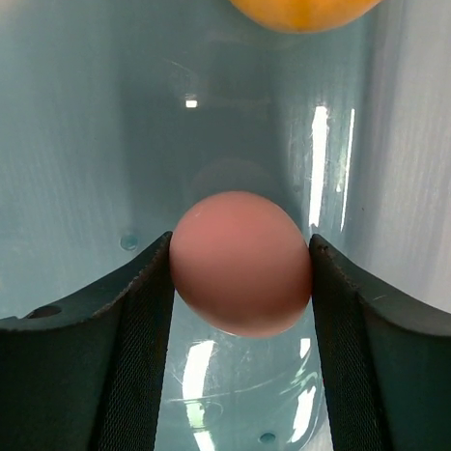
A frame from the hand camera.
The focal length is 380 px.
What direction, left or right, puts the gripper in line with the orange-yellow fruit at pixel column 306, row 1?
Confirmed: right.
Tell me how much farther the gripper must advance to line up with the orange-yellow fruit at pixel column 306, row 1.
0.8 in.
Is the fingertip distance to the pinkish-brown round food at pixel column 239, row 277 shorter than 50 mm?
Yes.
